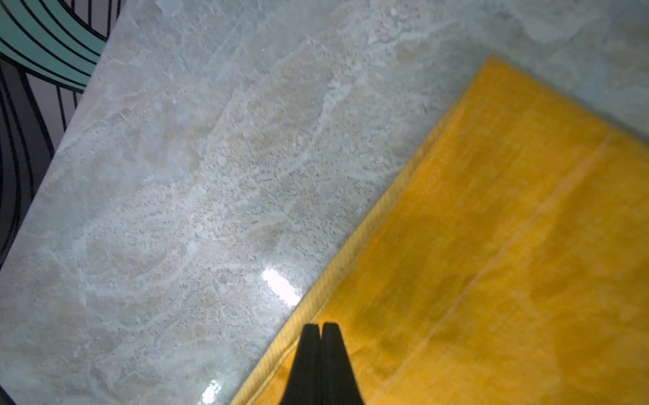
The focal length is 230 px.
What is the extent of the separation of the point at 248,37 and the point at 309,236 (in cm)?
10.1

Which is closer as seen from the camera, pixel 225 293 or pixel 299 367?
pixel 299 367

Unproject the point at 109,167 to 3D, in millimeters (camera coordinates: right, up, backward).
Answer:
(-130, 21, -139)

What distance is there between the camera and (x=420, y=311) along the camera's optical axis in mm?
104

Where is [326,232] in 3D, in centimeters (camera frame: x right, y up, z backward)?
(0.2, -1.3, -11.5)

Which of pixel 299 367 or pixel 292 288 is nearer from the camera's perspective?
pixel 299 367

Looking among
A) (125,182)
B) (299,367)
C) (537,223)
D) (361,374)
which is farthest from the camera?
(125,182)

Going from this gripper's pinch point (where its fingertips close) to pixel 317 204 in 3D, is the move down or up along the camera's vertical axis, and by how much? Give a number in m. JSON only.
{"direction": "up", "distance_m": 0.050}

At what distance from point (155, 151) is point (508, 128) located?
7.02 inches

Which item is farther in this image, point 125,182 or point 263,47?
point 125,182

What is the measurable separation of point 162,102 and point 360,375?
17.4 cm

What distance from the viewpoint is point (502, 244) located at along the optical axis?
94mm

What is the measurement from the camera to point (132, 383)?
145mm

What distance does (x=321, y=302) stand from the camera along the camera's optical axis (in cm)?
11.6

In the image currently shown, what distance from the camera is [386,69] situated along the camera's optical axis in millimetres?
104

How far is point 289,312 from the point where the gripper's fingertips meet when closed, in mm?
31

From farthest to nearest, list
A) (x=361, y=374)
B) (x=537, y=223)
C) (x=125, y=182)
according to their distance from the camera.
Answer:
(x=125, y=182)
(x=361, y=374)
(x=537, y=223)

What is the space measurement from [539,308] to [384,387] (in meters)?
0.075

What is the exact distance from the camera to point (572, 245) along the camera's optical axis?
0.289 ft

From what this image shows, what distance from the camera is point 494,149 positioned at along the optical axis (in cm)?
9.5

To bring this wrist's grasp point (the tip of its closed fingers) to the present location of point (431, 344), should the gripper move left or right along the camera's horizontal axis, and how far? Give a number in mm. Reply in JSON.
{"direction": "right", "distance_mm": 50}

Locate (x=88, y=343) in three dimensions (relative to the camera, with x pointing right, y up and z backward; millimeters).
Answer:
(-155, -87, -150)

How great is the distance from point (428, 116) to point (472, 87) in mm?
20

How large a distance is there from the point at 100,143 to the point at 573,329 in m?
0.255

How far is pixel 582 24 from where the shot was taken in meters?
0.089

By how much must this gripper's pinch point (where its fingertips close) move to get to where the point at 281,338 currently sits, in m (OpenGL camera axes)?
(-0.021, -0.018, -0.027)

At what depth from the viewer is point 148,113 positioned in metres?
0.132
